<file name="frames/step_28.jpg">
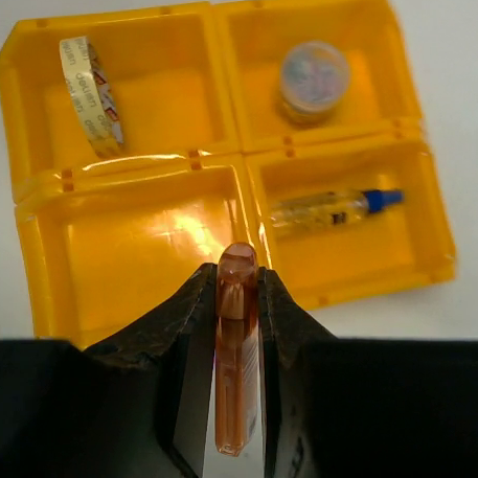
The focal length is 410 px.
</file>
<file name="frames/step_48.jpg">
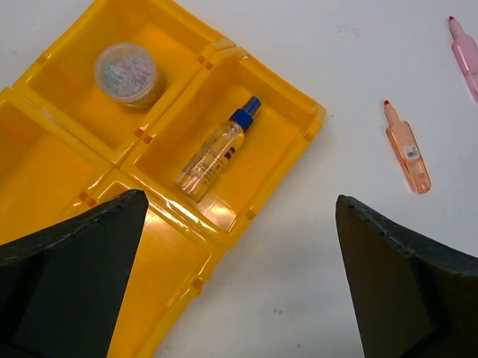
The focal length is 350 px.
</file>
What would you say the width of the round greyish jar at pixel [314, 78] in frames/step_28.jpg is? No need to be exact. I'd say 0.06 m.
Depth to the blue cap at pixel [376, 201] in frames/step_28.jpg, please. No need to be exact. Estimated at 0.36 m.
